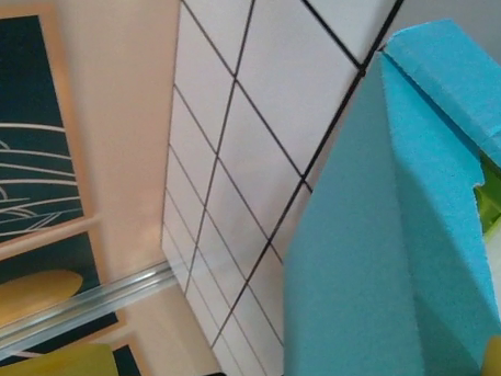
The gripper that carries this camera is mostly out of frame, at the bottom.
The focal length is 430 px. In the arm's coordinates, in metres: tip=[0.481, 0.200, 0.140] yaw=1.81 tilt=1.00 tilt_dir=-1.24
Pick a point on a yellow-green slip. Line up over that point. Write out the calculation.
Yellow-green slip: pixel (496, 200)
Going straight down, the gripper lands at: (399, 307)
Error right in the picture ≈ -0.027 m, ignoring height (the point only appears right of the landing spot because of the viewpoint)
Error up in the picture ≈ -0.008 m, ignoring height (the point only appears above the landing spot because of the viewpoint)
Picture right, in the arm's axes = (cos(yaw), sin(yaw)) = (cos(1.81), sin(1.81)) = (-0.237, 0.972)
Picture up, in the arm's axes = (-sin(yaw), cos(yaw)) = (-0.972, -0.237)
Move = error right × picture right + error up × picture up = -0.027 × (-0.237, 0.972) + (-0.008) × (-0.972, -0.237) = (0.014, -0.024) m
Goal = tip + move = (0.481, 0.200) + (0.014, -0.024) = (0.495, 0.176) m
Distance to move = √(0.014² + (-0.024)²) = 0.028 m
Lined up before moving (within 0.02 m)? 0.028 ≥ 0.02, so no
